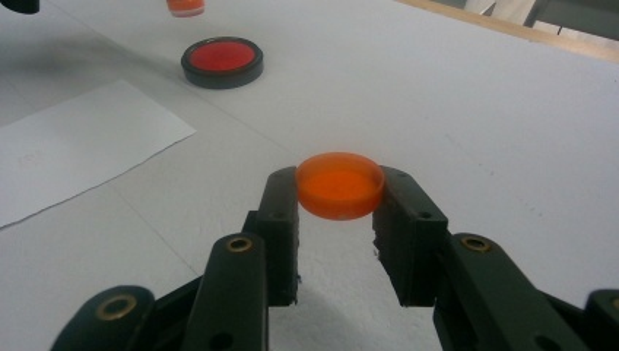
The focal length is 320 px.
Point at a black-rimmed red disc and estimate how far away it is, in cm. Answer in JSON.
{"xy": [222, 60], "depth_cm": 26.5}
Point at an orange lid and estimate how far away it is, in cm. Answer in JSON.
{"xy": [351, 170], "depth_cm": 9.9}
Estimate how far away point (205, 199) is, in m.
0.180
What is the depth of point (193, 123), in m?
0.227
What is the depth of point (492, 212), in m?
0.179
